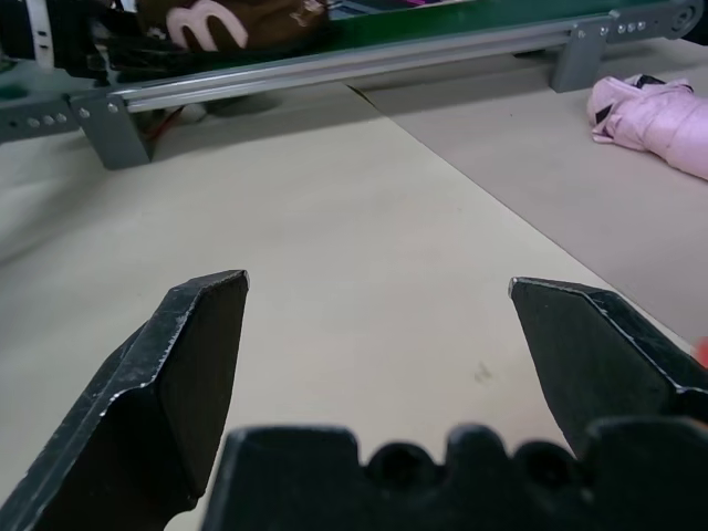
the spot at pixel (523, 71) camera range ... 49.8cm
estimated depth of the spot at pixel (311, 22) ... 37.1cm
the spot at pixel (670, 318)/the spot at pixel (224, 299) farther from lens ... The spot at pixel (670, 318)
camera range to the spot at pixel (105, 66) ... 36.9cm
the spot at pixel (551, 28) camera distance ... 38.5cm
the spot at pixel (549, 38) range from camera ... 39.0cm
